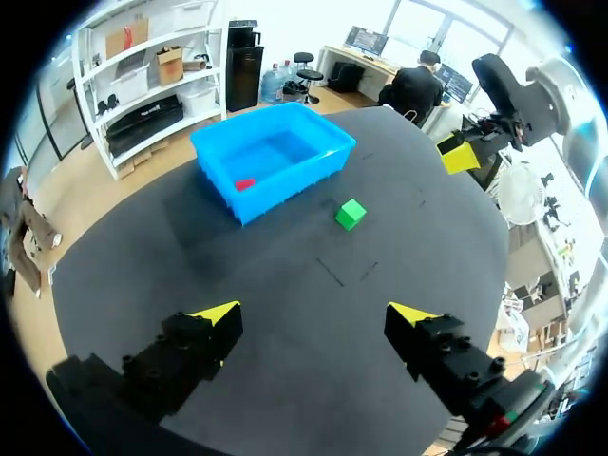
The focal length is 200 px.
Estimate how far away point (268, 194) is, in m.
0.251
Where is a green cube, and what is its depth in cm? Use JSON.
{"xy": [351, 213], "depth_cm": 28.2}
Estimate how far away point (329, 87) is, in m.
2.316
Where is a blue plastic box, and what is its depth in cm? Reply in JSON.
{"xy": [283, 146], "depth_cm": 36.3}
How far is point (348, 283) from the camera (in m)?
0.260
